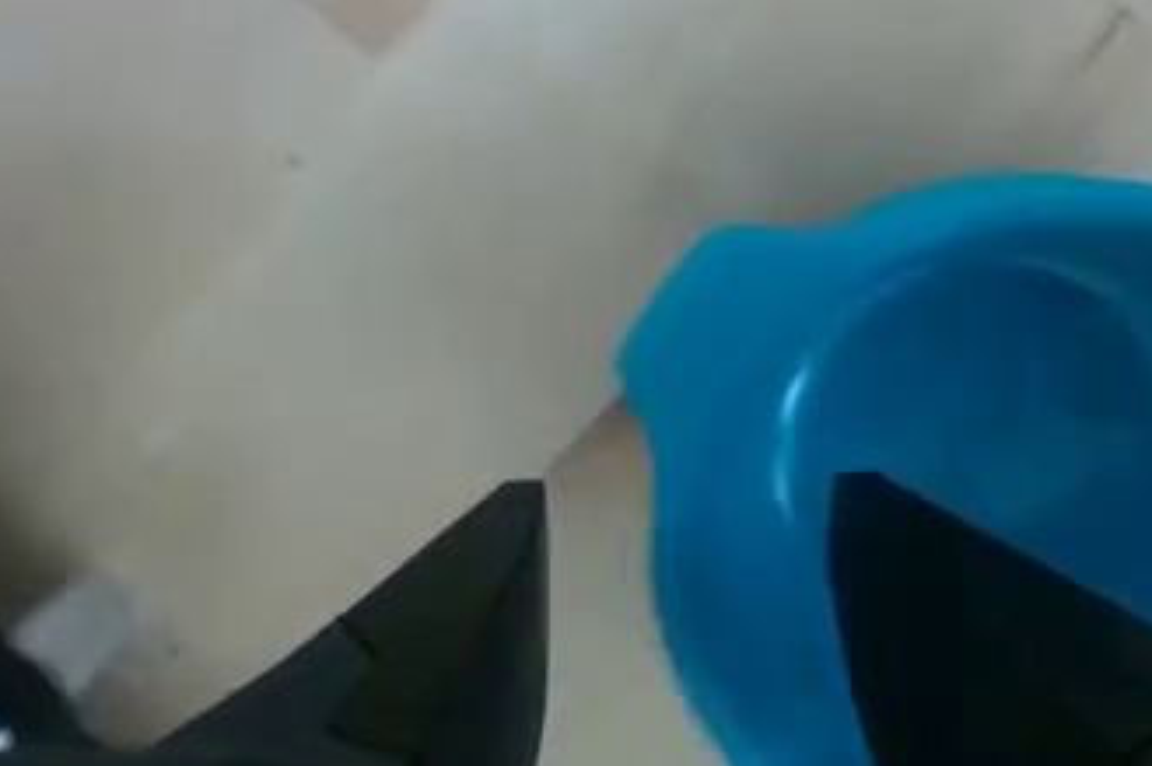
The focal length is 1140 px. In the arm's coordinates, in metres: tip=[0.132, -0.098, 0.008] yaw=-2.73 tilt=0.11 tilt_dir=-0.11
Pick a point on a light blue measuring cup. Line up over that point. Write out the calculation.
Light blue measuring cup: pixel (1097, 494)
Going straight down, the gripper lands at: (688, 446)
Gap right in the image ≈ 0.043 m
Gap up in the image ≈ 0.000 m
Image right, in the arm's axes = (cos(yaw), sin(yaw)) = (cos(-2.73), sin(-2.73)) = (-0.916, -0.400)
Image up, in the arm's axes = (-sin(yaw), cos(yaw)) = (0.400, -0.916)
Move = gap right × image right + gap up × image up = 0.043 × (-0.916, -0.400) + 0.000 × (0.400, -0.916) = (-0.039, -0.017) m
Target = tip + move = (0.132, -0.098) + (-0.039, -0.017) = (0.093, -0.115) m
Length of the move = √((-0.039)² + (-0.017)²) = 0.043 m
Lined up before the move (within 0.02 m)? 0.043 ≥ 0.02, so no
